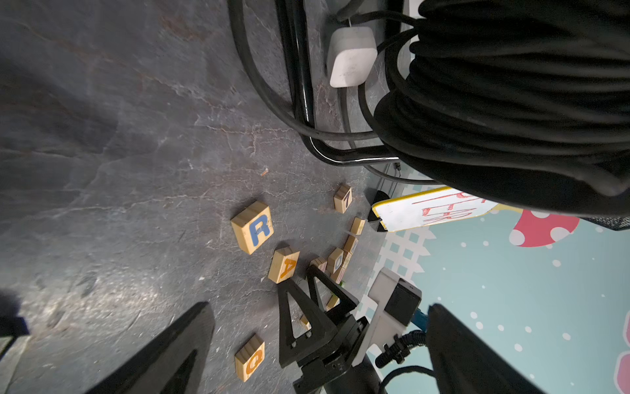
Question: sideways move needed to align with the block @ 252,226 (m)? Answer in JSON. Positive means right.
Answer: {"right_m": -0.051}

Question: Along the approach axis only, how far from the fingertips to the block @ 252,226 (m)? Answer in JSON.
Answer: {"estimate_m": 0.082}

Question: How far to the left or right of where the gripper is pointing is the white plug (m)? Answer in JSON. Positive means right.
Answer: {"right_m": 0.029}

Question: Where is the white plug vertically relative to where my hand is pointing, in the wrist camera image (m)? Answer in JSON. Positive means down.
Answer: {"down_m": -0.102}

